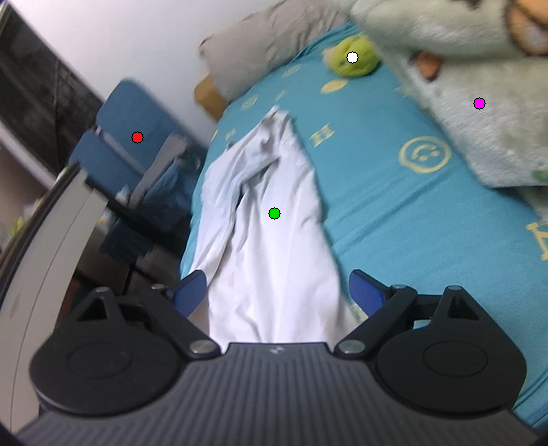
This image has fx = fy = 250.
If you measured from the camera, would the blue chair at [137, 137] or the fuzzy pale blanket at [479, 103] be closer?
fuzzy pale blanket

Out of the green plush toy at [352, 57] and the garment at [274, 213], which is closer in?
garment

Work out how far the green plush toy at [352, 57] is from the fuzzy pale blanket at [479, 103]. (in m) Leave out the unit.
0.452

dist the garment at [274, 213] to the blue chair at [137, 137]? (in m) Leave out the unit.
1.244

